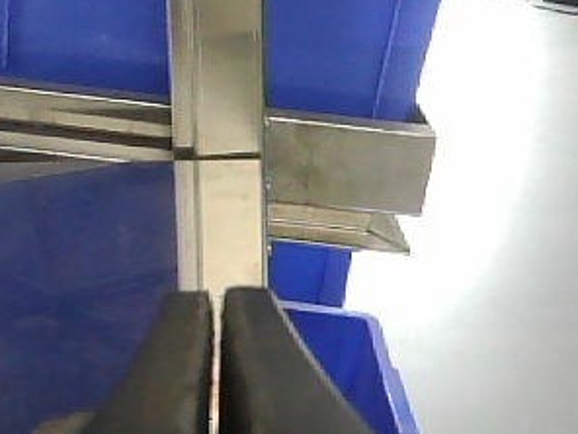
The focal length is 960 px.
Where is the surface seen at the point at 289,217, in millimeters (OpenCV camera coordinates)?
(1, 1, 759)

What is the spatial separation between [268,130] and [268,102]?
39 mm

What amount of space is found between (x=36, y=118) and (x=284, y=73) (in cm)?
19.2

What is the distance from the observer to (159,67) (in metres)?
0.724

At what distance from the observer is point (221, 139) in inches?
25.74

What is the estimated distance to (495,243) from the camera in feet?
8.926

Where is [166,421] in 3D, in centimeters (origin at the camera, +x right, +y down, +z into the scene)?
(-1.1, 1.8, 8.8)

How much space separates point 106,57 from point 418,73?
24.3 centimetres

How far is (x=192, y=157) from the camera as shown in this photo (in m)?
0.658

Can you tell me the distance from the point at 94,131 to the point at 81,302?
244 millimetres

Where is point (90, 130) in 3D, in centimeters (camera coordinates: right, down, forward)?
(-14.4, -6.3, 69.1)

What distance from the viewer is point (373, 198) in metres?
0.745

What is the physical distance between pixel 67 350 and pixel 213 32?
0.864ft

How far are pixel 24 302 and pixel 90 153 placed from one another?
21.7cm

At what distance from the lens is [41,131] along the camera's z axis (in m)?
0.683

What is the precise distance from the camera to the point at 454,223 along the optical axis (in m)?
2.824

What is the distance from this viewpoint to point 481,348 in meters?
2.275

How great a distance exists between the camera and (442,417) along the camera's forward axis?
80.89 inches
